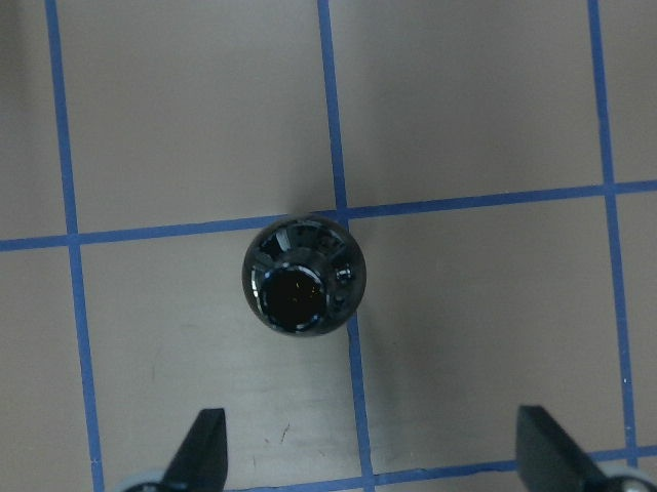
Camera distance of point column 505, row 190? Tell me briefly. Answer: From where the picture was taken, point column 505, row 190 is about 0.426 m away.
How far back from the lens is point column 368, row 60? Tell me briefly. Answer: Point column 368, row 60 sits 0.423 m from the camera.
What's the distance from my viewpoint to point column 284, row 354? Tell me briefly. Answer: Point column 284, row 354 sits 0.426 m from the camera.
